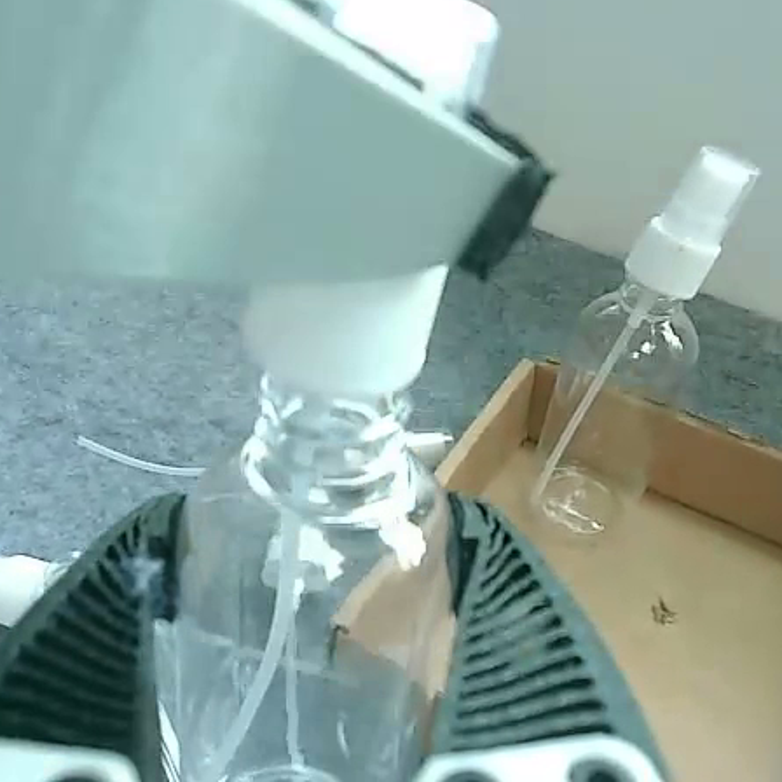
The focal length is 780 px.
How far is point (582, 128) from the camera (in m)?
0.459
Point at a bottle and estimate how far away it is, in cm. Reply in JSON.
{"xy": [631, 355], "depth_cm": 25.9}
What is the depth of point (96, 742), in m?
0.080
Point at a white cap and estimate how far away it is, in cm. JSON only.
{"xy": [678, 248], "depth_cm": 23.4}
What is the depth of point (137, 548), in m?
0.105
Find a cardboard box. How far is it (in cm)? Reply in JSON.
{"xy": [732, 603], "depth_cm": 28.4}
